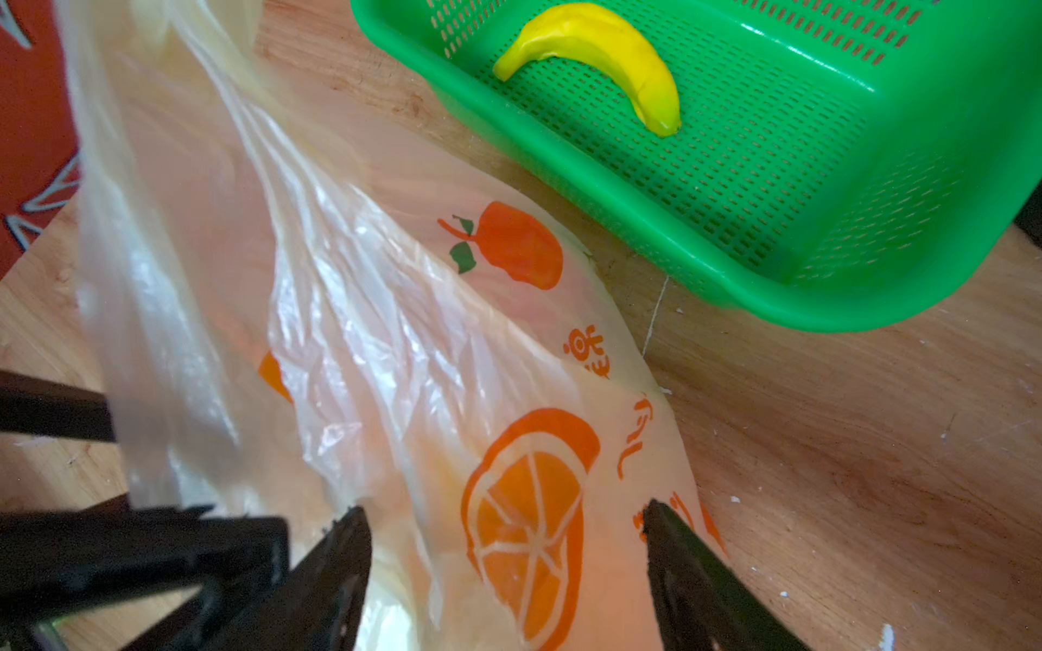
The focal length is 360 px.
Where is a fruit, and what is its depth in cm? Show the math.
Location: (577, 30)
Edge pixels: (520, 32), (676, 87)
Size in the image = sqrt((676 - 520)^2 + (87 - 32)^2) = 165 px
Real size: about 13.3 cm
Depth = focal length * real size / size in the image = 360 * 13.3 / 165 = 29.0 cm
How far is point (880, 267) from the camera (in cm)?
16.3
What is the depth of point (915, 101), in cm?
23.8
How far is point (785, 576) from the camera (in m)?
0.20
